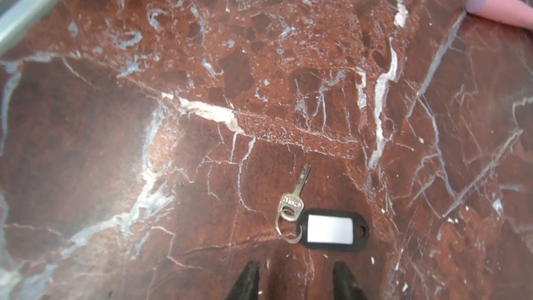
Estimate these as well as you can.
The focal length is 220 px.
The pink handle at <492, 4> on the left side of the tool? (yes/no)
No.
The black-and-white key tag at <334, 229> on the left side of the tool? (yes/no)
No.
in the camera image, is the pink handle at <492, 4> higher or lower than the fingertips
Higher.
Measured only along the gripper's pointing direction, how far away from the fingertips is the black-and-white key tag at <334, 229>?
Roughly 1.5 in.
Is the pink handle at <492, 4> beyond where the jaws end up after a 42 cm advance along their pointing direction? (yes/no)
No.
